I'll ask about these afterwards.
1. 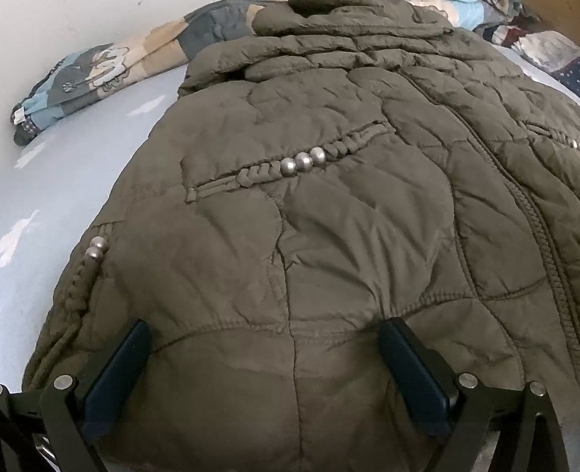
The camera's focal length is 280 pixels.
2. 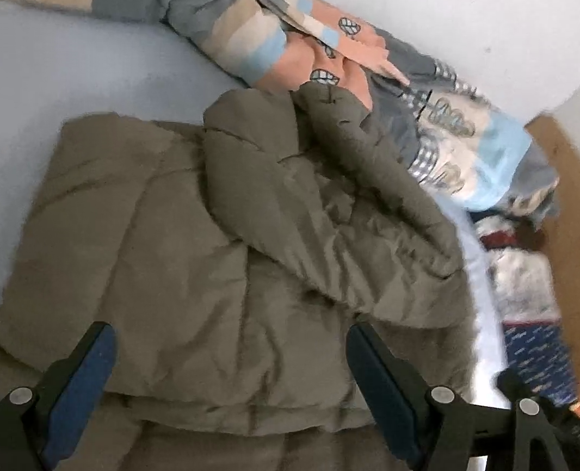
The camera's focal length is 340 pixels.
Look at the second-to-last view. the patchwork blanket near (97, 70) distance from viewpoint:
54.8 centimetres
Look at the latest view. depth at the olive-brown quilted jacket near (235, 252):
19.2 centimetres
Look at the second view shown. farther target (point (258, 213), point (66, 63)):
point (66, 63)
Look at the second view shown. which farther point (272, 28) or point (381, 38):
point (381, 38)
